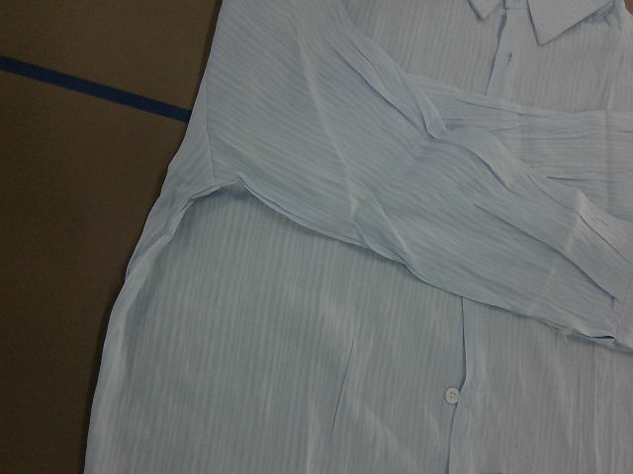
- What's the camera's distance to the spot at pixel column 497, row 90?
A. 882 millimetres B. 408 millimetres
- B. 408 millimetres
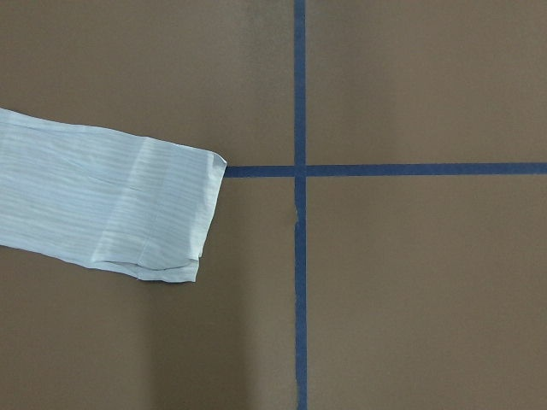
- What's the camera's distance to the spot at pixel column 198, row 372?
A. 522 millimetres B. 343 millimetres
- B. 343 millimetres
